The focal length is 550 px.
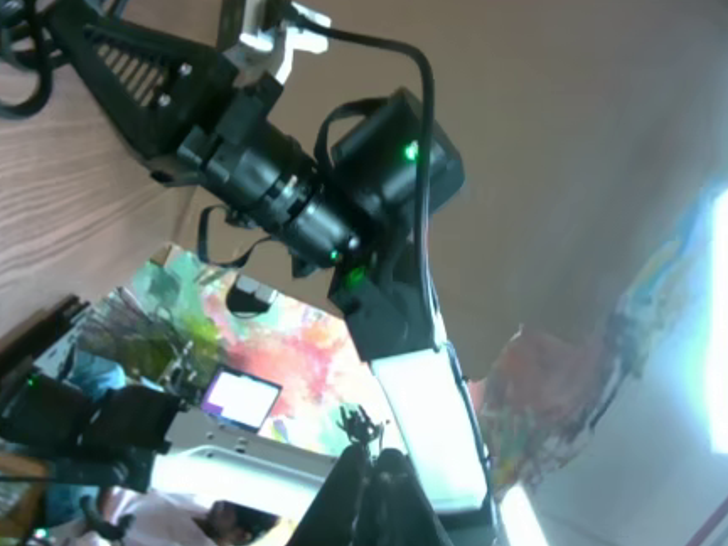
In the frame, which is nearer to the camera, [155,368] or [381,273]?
[381,273]

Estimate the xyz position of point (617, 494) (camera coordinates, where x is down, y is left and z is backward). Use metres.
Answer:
(0.876, -1.003, -2.111)

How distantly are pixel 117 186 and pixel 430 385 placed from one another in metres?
0.382

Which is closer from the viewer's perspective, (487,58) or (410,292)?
(410,292)

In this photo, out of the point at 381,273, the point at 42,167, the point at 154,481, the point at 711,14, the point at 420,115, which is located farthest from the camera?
the point at 711,14

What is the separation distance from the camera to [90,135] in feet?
1.456

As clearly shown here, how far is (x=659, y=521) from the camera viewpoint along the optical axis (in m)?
2.113

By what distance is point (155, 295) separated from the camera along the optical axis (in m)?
2.485

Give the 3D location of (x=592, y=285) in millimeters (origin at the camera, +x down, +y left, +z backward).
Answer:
(23, -425, -1001)

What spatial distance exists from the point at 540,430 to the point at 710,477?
0.642m

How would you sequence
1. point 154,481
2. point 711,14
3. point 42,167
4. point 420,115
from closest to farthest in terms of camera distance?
1. point 420,115
2. point 42,167
3. point 154,481
4. point 711,14

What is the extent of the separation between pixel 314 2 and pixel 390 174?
0.630 meters

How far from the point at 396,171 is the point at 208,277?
2.266 meters

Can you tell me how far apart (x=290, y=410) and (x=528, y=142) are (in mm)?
2118

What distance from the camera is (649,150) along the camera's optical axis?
2.989ft

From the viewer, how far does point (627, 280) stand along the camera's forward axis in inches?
39.31

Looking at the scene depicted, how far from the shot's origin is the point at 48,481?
481 mm

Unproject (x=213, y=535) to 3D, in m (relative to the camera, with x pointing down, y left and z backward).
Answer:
(0.861, 0.494, -1.797)

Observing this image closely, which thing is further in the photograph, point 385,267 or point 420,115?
point 385,267

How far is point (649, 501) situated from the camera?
2.090m

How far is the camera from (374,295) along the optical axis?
13.93 inches

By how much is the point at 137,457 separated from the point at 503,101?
28.87 inches

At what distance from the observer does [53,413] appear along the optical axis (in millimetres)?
469
